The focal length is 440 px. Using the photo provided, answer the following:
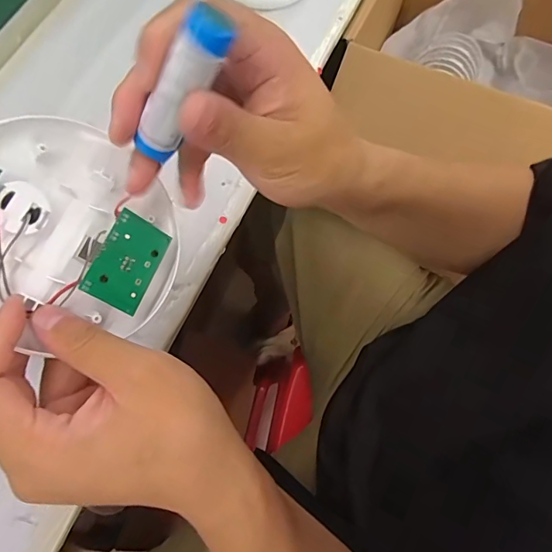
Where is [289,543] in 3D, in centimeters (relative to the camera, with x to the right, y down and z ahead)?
(0.7, 13.6, 22.1)

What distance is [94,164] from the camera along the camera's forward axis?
220 millimetres

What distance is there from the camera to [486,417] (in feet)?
0.910

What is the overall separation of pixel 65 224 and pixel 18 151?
1.48 inches

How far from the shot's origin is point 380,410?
0.377m

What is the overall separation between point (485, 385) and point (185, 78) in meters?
0.259

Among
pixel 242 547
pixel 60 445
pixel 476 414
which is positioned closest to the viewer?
pixel 60 445

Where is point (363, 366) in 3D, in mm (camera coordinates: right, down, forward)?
(89, 93, 451)

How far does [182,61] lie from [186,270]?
23.9 centimetres

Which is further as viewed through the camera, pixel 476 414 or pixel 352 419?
pixel 352 419

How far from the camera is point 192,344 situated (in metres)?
1.160

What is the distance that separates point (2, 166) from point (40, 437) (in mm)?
121

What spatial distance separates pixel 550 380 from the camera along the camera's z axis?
247 millimetres

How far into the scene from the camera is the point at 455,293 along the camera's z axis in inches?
14.52

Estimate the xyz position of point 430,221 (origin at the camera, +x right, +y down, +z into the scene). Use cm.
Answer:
(10.5, -3.7, 30.4)

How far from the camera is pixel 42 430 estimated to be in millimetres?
163

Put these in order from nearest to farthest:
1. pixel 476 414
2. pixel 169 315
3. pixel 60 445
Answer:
pixel 60 445
pixel 476 414
pixel 169 315

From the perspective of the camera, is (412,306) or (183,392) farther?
(412,306)

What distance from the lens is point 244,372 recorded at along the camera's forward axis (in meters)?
1.195

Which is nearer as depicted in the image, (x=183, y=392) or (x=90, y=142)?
(x=183, y=392)

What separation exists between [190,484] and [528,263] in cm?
25.7

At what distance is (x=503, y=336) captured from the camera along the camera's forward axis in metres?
0.301

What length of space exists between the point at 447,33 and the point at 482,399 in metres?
0.751
